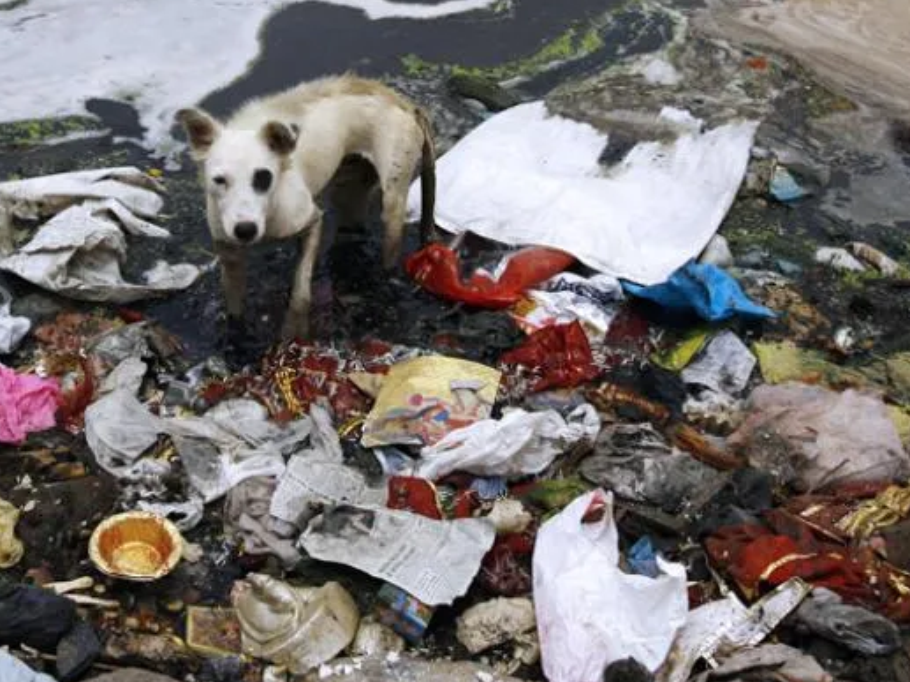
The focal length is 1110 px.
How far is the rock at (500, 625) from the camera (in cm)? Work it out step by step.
Edge pixels: (454, 632), (535, 617)
Actual size ~ 29.6 cm
Size in pixels = sqrt((535 - 454)**2 + (632 - 617)**2) = 82 px
Depth = focal length * actual size / size in pixels = 1110 * 29.6 / 82 = 400.7 cm
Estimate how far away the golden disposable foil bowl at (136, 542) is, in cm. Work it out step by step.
Edge pixels: (87, 545), (184, 545)
Actual size ~ 37.1 cm
Size in pixels = 184 - 87 = 97 px
Depth = focal length * actual size / size in pixels = 1110 * 37.1 / 97 = 424.5 cm
